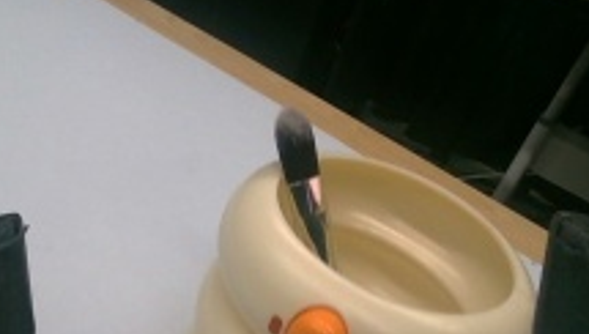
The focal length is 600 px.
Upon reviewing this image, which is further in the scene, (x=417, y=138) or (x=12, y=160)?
(x=417, y=138)

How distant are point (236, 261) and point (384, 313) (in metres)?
0.044

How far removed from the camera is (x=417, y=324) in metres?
0.155

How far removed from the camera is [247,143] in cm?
42.1

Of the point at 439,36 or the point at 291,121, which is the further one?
the point at 439,36

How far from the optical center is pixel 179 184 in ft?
1.155

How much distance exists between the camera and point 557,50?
73.26 inches

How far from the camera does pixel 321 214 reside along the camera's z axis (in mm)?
200

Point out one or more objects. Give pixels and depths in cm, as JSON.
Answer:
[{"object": "small brush", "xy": [302, 195], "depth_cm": 19.4}]

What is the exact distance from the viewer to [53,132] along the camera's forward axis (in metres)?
0.356

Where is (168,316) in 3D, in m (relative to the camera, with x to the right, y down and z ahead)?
(-0.057, 0.067, 0.260)

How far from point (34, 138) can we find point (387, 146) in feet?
1.009

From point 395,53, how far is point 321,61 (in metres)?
0.555

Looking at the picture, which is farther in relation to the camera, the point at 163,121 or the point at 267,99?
the point at 267,99

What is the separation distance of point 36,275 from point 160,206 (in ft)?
0.287

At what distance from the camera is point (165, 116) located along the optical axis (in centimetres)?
42.0

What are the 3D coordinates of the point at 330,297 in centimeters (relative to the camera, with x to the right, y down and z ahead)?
(0.9, 3.4, 15.4)

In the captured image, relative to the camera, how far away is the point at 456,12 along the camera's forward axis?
6.675ft
